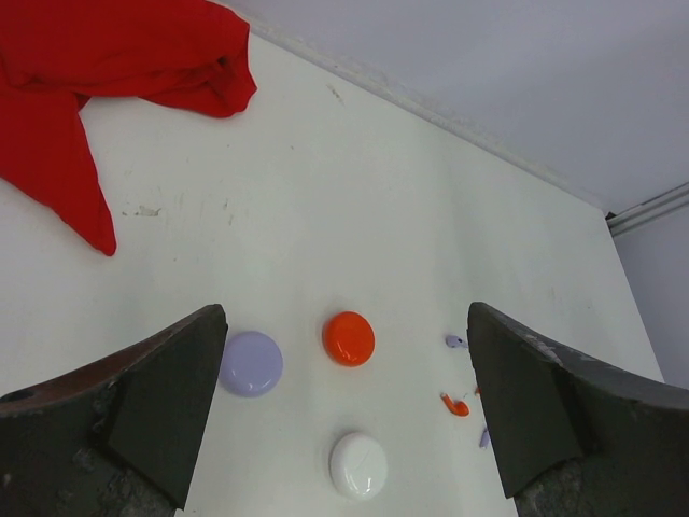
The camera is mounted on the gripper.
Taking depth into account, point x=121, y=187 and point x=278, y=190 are 13.9 cm apart.
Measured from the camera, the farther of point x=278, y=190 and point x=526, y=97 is point x=526, y=97.
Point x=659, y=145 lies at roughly 69.6 cm from the camera.
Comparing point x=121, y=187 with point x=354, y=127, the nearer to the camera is point x=121, y=187.
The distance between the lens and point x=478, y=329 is 13.5 cm.
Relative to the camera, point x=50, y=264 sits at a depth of 27.7 cm.
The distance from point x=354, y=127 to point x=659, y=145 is 54.4 cm.
